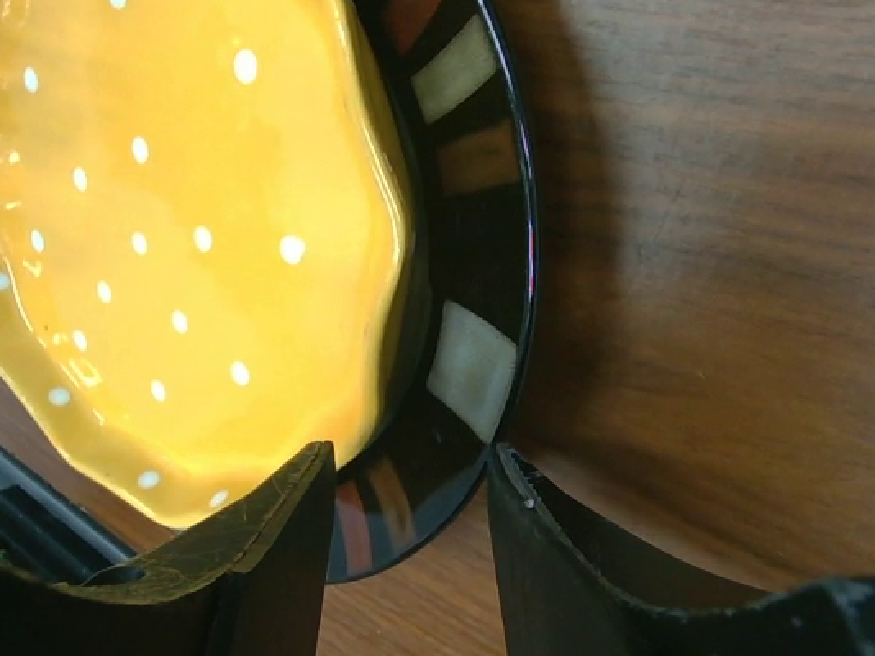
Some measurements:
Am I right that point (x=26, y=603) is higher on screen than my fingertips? no
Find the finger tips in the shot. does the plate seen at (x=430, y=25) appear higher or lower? higher
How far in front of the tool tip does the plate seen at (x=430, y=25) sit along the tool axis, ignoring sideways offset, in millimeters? 61 mm
